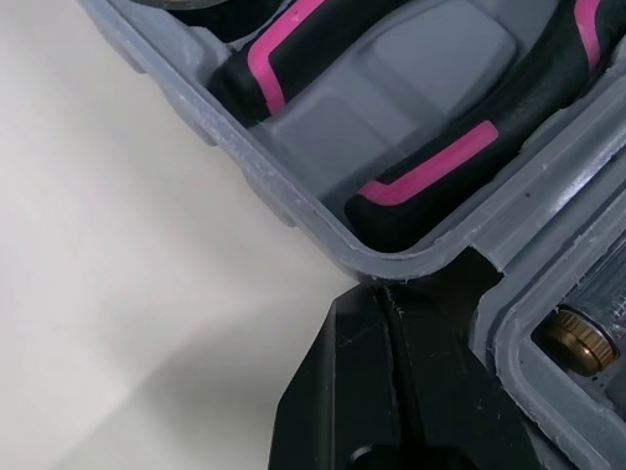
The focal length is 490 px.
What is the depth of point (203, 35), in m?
0.096
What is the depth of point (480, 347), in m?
0.074
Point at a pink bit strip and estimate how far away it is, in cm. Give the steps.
Position in the image: (449, 159)
Endpoints: (371, 200), (497, 133)
Size in pixels = √((497 − 371)² + (200 − 133)²) = 143 px
True size ≈ 2.6 cm
Distance from the camera = focal length × true size / size in pixels = 490 × 2.6 / 143 = 8.9 cm
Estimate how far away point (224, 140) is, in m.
0.083
